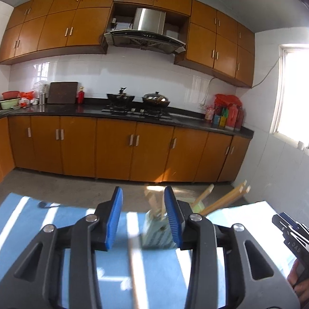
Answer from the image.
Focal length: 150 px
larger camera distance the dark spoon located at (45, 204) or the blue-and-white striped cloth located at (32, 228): dark spoon
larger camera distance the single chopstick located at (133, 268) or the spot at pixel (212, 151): spot at pixel (212, 151)
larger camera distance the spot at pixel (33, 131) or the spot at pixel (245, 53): spot at pixel (245, 53)
